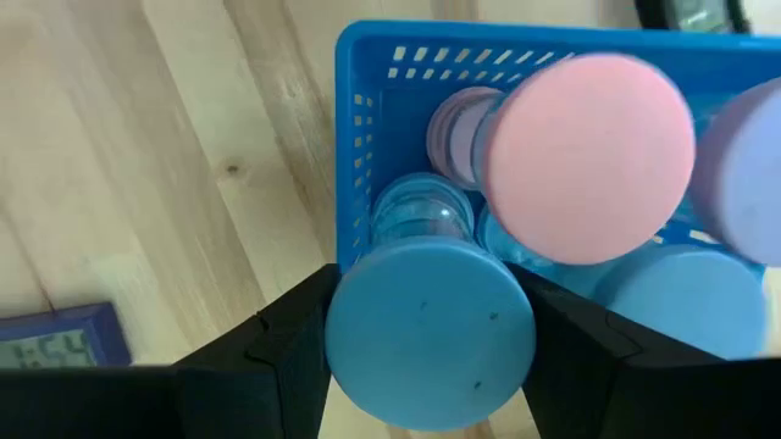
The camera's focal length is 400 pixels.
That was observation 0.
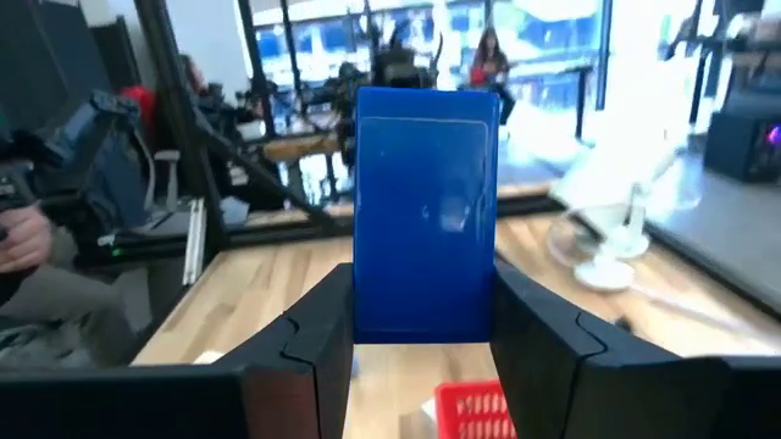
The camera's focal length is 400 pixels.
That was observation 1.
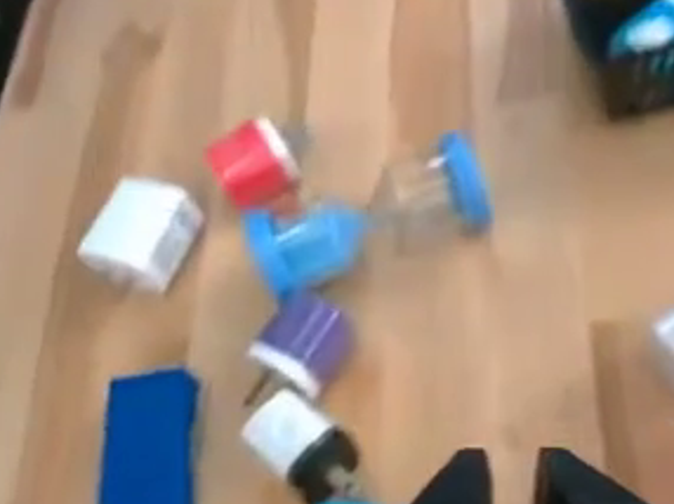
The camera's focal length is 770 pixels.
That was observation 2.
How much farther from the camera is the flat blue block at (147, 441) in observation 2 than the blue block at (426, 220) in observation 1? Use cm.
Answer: 20.9 centimetres.
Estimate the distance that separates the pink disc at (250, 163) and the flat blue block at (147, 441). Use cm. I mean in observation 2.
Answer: 13.5 centimetres.
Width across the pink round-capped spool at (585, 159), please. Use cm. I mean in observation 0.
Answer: 4.4 centimetres.
